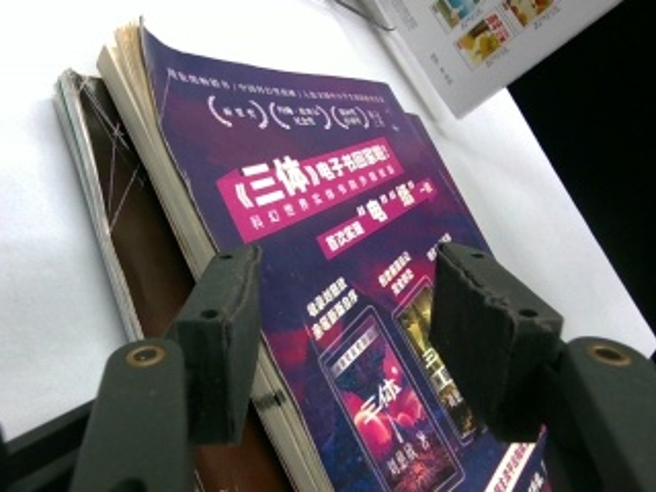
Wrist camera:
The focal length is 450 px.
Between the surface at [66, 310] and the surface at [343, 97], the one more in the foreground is the surface at [66, 310].
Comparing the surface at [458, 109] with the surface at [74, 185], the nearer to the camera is the surface at [74, 185].
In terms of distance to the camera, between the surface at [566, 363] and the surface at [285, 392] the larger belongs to the surface at [285, 392].
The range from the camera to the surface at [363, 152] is 228 millimeters.
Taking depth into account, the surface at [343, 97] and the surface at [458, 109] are 154 millimeters apart.
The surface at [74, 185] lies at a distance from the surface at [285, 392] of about 95 millimeters.
